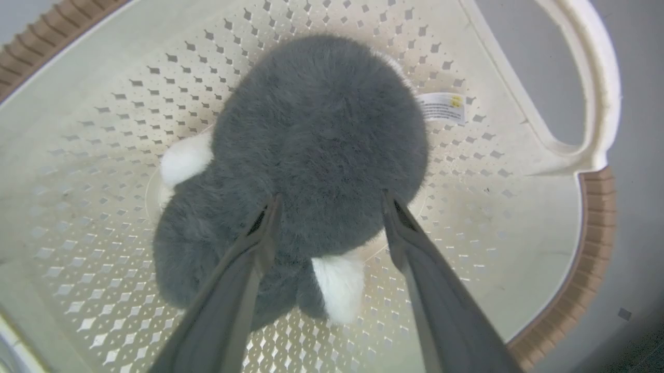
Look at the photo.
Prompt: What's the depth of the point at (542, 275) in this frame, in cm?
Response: Its depth is about 12.6 cm.

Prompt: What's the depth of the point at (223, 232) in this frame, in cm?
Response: Its depth is about 14.2 cm.

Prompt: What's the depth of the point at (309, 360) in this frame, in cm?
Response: Its depth is about 16.8 cm.

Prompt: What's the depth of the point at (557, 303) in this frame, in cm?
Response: Its depth is about 11.3 cm.

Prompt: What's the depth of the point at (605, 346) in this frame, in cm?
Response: Its depth is about 28.0 cm.

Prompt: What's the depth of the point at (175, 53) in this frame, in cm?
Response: Its depth is about 15.0 cm.

